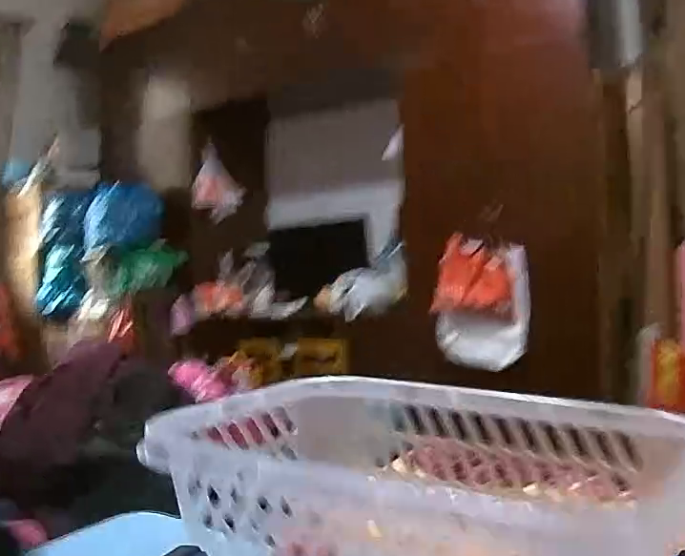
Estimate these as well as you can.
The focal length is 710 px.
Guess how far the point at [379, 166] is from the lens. Estimated at 3.363 m.
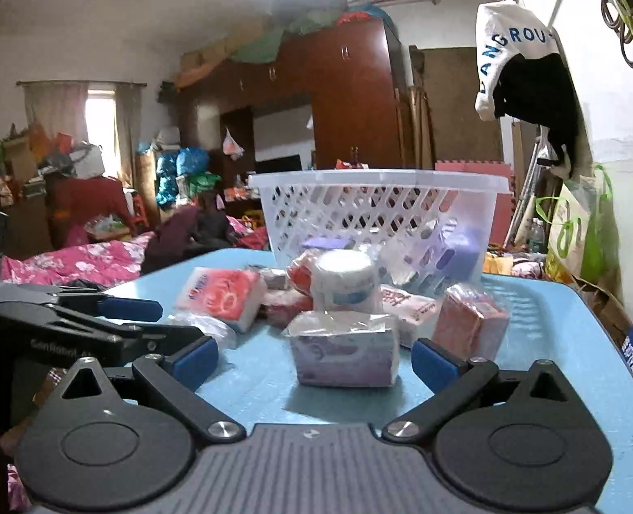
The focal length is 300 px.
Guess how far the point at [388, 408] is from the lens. Estimated at 0.155 m.
